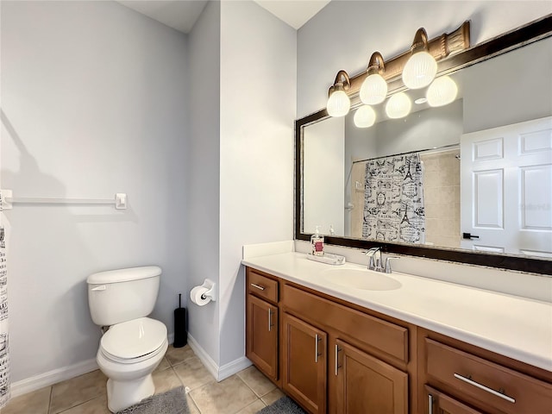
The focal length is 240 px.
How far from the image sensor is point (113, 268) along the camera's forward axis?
1811mm

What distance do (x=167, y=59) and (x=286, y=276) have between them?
80.0 inches

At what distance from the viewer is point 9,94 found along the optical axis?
1487 mm

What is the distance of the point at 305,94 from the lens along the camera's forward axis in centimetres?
198

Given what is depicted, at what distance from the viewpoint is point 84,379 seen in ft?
5.38

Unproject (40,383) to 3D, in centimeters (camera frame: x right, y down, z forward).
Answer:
(-151, 113, 156)

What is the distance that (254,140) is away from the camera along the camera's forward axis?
1794mm

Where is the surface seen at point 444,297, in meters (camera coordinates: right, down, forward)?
(0.69, 0.37, 0.99)

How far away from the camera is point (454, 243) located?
118 cm

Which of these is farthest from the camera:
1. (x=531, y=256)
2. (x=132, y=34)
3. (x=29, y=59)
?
(x=132, y=34)

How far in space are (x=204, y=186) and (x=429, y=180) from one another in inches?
56.8

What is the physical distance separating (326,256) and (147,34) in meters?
2.25

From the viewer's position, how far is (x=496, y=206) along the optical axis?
1.07 metres

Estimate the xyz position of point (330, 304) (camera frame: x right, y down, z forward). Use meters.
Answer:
(0.25, 0.45, 1.13)

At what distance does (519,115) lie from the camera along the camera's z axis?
3.36 ft

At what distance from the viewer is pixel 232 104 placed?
1.68 m

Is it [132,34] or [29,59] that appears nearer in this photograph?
[29,59]

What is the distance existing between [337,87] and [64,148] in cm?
188

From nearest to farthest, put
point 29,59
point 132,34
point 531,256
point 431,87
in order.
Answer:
point 531,256, point 431,87, point 29,59, point 132,34

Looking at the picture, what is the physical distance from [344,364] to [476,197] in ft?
3.17

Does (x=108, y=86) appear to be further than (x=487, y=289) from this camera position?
Yes

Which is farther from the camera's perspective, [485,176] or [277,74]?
[277,74]

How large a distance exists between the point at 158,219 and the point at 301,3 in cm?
199
